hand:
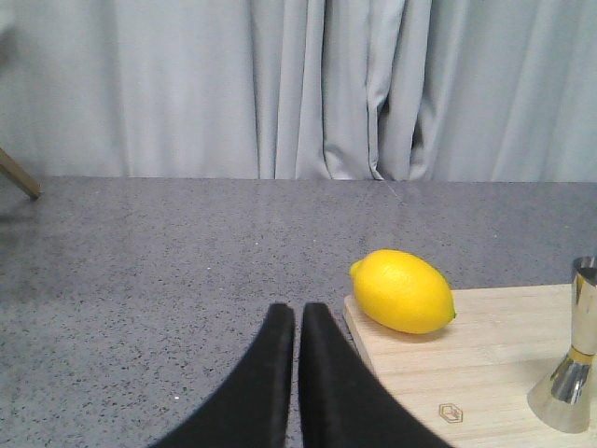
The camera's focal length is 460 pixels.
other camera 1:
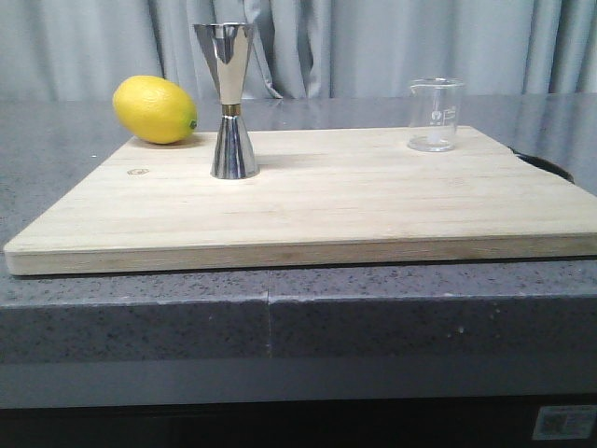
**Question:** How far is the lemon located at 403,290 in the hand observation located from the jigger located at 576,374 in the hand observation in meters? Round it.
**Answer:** Roughly 0.13 m.

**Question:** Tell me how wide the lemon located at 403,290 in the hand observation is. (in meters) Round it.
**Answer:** My estimate is 0.08 m.

